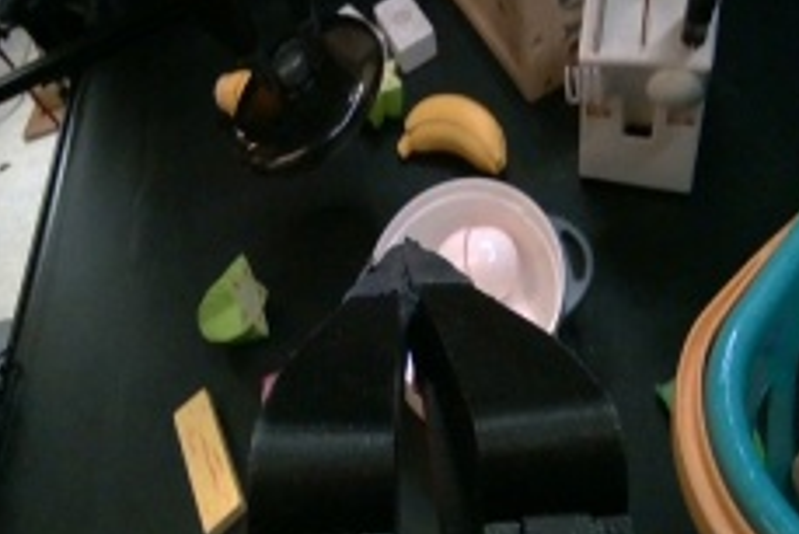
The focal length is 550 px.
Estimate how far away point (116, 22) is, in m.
0.667
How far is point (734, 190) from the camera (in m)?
0.354
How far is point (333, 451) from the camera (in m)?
0.072
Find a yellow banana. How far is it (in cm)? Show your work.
Position in the image: (462, 127)
Opposite edges: (407, 120), (503, 139)
Size in the image = sqrt((503 - 407)^2 + (139 - 120)^2) = 98 px
Real size ≈ 7.6 cm
Distance from the camera = focal length * real size / size in the image = 550 * 7.6 / 98 = 42.7 cm
